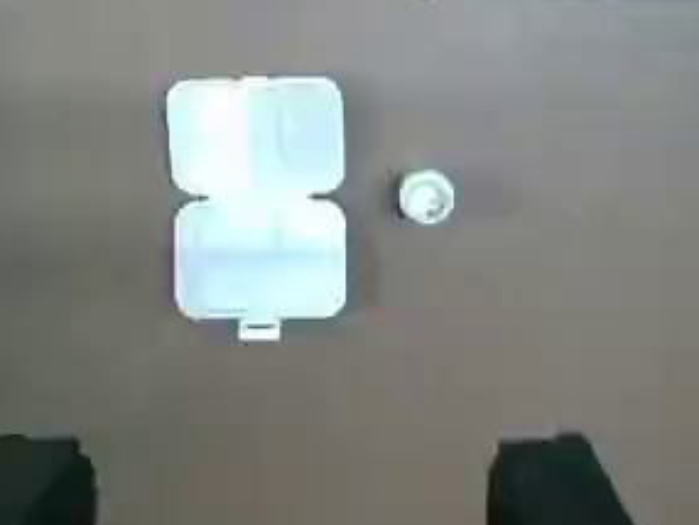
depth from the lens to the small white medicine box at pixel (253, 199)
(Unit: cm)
60.9 centimetres
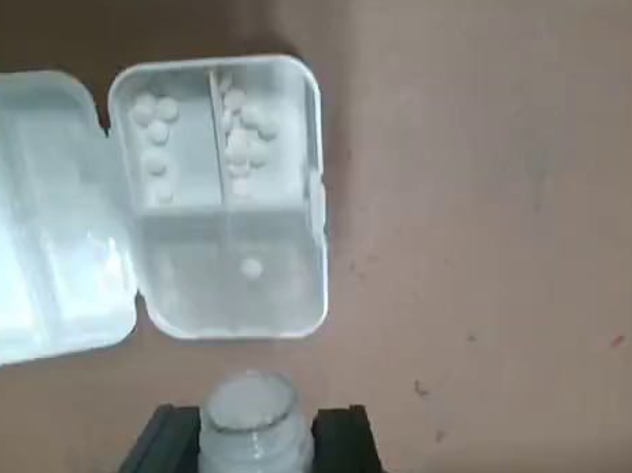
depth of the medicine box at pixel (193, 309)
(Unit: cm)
21.5 centimetres
